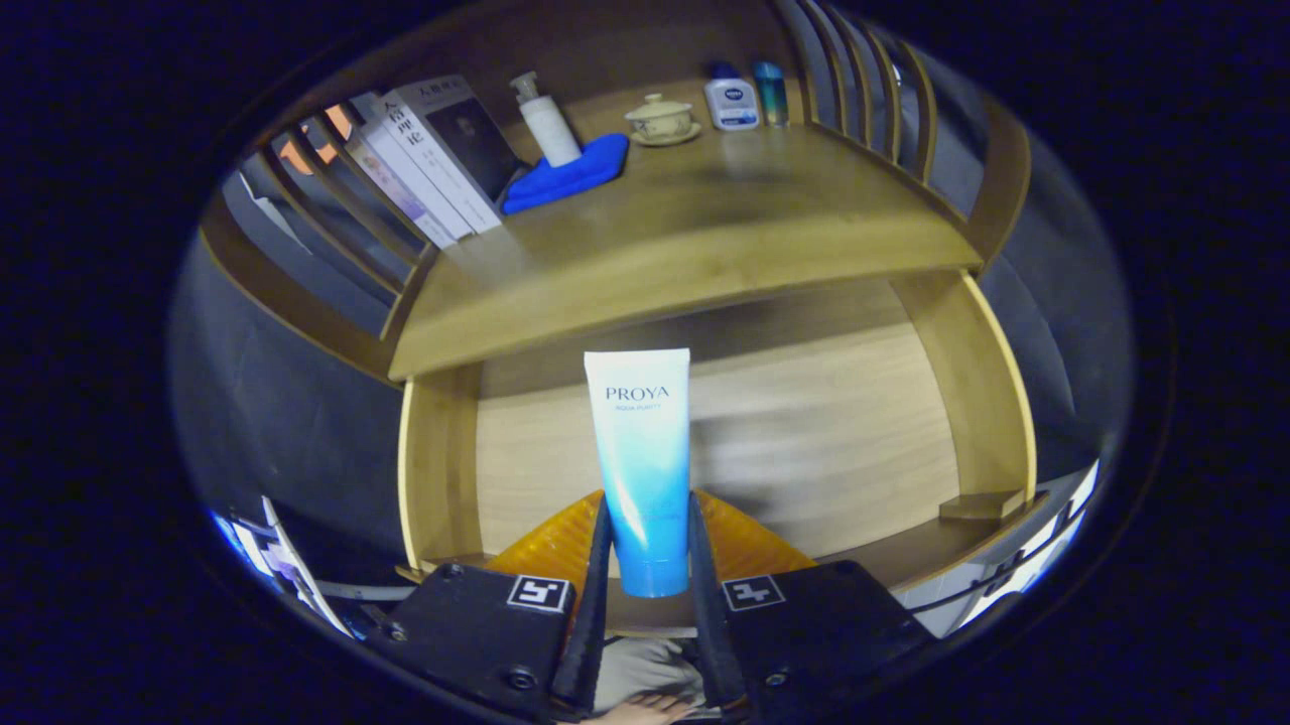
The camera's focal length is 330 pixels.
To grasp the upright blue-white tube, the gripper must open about 3 cm.
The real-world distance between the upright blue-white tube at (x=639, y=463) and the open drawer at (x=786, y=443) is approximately 17 cm.
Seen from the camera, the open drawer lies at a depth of 24 cm.
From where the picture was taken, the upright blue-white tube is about 11 cm away.
